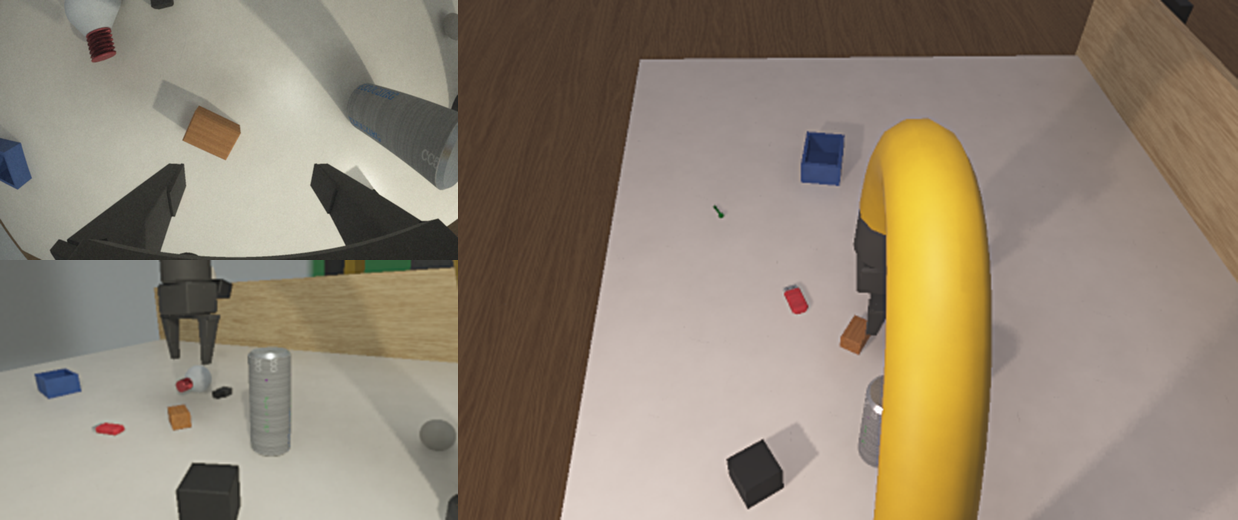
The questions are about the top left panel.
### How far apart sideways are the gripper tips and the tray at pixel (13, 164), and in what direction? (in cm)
left by 36.7 cm

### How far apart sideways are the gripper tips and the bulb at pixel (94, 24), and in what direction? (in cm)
left by 12.6 cm

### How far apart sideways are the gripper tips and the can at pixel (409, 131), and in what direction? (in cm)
right by 11.3 cm

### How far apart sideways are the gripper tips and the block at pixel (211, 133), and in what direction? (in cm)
left by 2.7 cm

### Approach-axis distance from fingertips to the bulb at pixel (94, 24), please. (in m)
0.059 m

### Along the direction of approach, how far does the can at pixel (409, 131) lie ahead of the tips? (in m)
0.009 m

